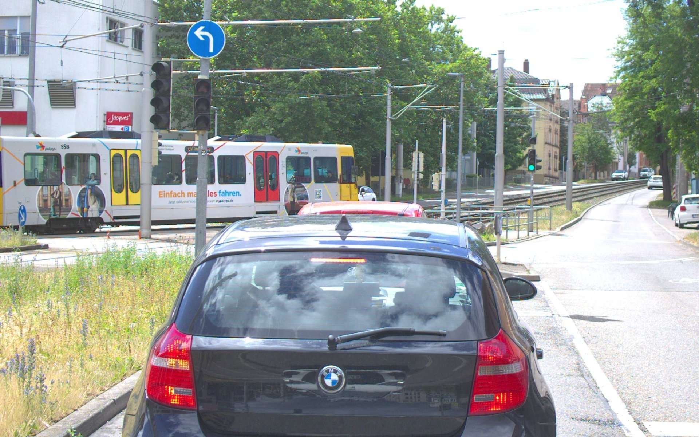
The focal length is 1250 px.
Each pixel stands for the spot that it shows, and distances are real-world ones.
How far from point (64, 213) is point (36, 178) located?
1.61 m

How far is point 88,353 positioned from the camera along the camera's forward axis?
10.4 meters

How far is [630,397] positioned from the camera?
9783 mm

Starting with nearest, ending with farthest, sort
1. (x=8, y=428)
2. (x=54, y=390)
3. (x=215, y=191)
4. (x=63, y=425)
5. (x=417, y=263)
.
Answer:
(x=417, y=263)
(x=8, y=428)
(x=63, y=425)
(x=54, y=390)
(x=215, y=191)

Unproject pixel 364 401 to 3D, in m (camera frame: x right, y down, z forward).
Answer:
(0.06, 0.65, 4.36)

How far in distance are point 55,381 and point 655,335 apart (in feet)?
25.5

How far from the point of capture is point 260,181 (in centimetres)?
5059

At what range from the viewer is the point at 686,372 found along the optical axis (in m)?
11.2

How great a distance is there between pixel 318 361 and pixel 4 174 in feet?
135

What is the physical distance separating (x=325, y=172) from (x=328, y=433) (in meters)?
48.9

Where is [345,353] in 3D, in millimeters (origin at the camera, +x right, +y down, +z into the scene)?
(-5, 488, 4384)

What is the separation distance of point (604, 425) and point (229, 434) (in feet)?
15.3

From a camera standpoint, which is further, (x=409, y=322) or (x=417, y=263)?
(x=409, y=322)

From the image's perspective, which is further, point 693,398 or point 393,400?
point 693,398

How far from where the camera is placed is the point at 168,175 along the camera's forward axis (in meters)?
46.8

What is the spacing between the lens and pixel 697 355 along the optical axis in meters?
12.4

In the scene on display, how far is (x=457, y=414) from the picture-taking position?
4.44 metres

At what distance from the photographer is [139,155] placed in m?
45.6

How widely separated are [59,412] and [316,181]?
46017mm

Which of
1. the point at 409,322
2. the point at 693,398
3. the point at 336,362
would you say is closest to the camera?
the point at 336,362

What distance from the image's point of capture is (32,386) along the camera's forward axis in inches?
328

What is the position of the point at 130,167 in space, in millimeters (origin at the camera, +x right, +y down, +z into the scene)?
(-7906, -1688, 45466)

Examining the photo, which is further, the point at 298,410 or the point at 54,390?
the point at 54,390
